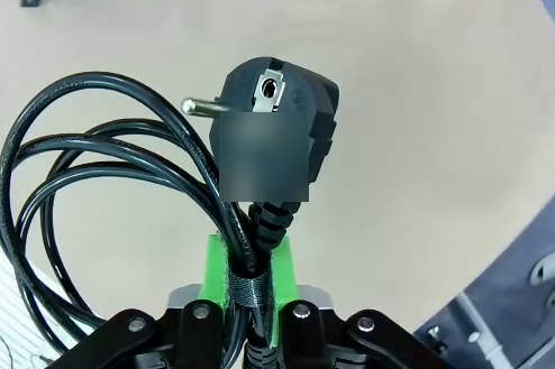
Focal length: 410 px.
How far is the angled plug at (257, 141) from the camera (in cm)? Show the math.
Real size ≈ 3.9 cm
Edges: (255, 202), (262, 58)
Apparent size = √((262 - 255)² + (202 - 58)²) = 144 px
Depth = focal length × real size / apparent size = 410 × 3.9 / 144 = 11.1 cm
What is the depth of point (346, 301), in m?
0.43
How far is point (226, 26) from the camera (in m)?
0.34
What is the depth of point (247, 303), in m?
0.14
